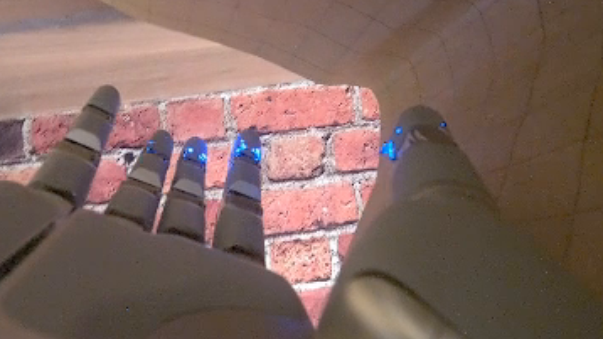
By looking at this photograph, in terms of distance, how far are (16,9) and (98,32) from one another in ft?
0.229

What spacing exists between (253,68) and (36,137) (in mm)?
328

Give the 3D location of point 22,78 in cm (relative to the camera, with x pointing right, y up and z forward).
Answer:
(-29.7, 9.0, 34.2)

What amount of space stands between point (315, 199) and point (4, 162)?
455mm

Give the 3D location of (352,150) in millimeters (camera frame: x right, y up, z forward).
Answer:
(70, 27, 591)

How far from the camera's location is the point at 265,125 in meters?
0.558

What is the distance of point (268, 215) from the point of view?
551 mm

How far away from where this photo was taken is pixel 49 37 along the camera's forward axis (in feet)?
0.917

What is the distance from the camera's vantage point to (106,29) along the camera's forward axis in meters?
0.290

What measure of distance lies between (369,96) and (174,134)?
301 millimetres

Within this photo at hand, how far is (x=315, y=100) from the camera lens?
581mm

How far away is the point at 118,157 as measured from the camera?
0.502m

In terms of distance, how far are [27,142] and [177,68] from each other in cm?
26.5

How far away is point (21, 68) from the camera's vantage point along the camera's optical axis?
1.045 feet

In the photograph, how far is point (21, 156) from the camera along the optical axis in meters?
0.464

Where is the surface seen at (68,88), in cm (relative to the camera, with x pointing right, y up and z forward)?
(-28.1, 9.0, 40.0)

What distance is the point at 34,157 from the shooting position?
1.540 feet
